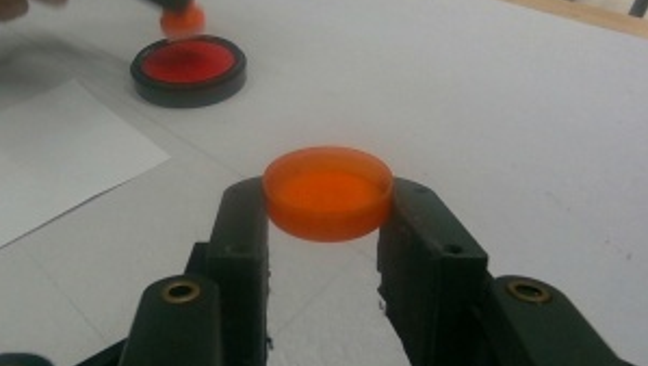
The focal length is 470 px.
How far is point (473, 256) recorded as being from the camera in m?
0.073

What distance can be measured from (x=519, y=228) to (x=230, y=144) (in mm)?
140

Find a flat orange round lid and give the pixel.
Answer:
(330,193)

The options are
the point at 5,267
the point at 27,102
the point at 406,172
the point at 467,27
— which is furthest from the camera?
the point at 467,27

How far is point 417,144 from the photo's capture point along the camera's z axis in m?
0.248

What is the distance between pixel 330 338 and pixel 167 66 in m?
0.192

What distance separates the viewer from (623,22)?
0.427 metres

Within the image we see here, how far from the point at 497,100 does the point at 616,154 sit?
0.067m

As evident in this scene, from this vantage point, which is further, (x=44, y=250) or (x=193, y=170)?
(x=193, y=170)

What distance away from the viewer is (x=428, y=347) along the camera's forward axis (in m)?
0.077

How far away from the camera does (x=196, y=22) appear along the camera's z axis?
259 millimetres

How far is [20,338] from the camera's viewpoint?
152mm

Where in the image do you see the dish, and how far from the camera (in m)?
[189, 72], 0.269 m

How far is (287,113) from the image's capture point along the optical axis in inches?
10.37

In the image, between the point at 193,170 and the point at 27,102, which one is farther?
the point at 27,102

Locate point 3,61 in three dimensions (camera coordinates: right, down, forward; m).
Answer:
(-0.211, -0.080, 0.292)

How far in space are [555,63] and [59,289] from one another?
12.36 inches

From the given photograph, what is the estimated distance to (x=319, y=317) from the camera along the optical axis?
6.61 inches

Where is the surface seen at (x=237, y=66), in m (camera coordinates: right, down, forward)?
(-0.052, -0.069, 0.276)
